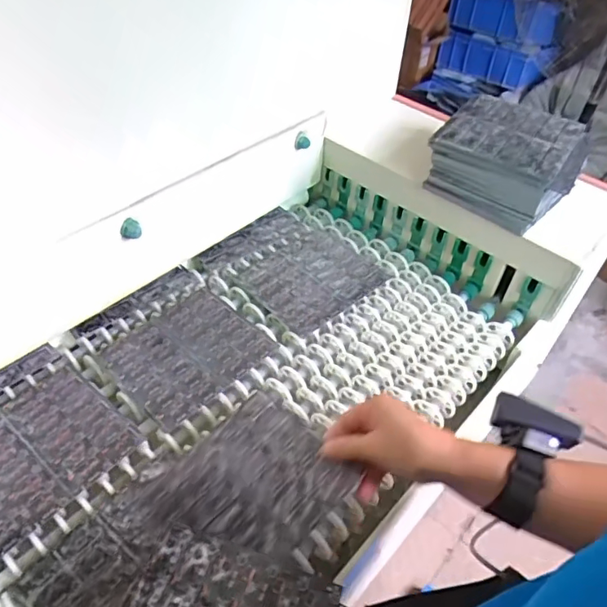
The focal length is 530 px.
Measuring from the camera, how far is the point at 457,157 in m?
0.665

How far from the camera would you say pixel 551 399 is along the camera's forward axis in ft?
5.674

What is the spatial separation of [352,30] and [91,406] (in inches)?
27.35

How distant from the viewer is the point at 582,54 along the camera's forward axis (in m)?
1.867

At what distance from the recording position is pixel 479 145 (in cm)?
65.4

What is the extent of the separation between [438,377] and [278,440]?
0.232 m

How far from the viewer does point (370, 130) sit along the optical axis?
0.948 m

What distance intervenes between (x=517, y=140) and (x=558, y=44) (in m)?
1.667

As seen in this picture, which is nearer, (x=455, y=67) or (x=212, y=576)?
(x=212, y=576)

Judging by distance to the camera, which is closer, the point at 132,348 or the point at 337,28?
the point at 132,348

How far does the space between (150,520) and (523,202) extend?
1.782 ft

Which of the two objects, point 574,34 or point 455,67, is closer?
point 574,34

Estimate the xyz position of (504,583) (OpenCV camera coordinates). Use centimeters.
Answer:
(18.8, 26.1, 49.3)

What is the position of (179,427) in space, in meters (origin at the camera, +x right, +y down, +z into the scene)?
(-0.133, 0.133, 0.567)

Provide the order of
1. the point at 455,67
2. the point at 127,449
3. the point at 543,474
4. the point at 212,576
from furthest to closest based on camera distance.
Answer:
the point at 455,67 → the point at 127,449 → the point at 543,474 → the point at 212,576

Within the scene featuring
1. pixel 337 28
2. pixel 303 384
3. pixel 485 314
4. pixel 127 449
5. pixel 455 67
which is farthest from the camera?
pixel 455 67

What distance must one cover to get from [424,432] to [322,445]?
101 mm

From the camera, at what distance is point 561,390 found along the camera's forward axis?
1787 mm

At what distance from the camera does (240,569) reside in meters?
0.389

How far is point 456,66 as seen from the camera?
2.455 m

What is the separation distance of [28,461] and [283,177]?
556 mm

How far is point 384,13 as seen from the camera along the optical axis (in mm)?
826

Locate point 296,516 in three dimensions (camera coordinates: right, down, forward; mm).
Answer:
(-6, 194, 480)
